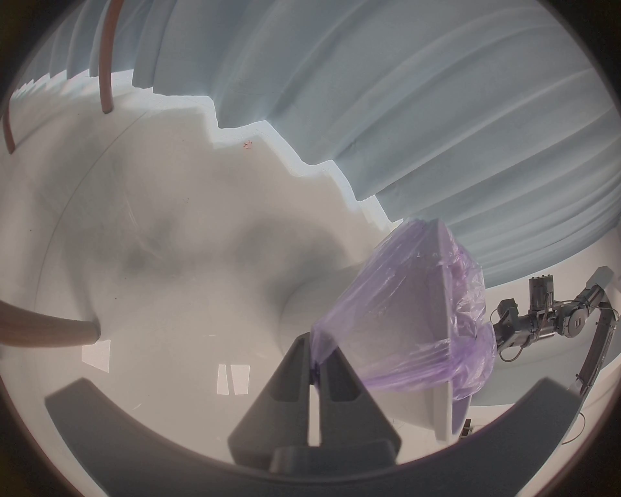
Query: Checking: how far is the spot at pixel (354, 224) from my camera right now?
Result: 18.3 inches.
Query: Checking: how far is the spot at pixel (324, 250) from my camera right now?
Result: 14.4 inches.
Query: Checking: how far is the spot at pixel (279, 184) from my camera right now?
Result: 13.7 inches.
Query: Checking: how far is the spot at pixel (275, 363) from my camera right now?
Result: 9.0 inches.
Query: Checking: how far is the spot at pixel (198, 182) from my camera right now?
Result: 9.5 inches.
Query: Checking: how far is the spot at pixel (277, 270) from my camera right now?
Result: 11.2 inches.
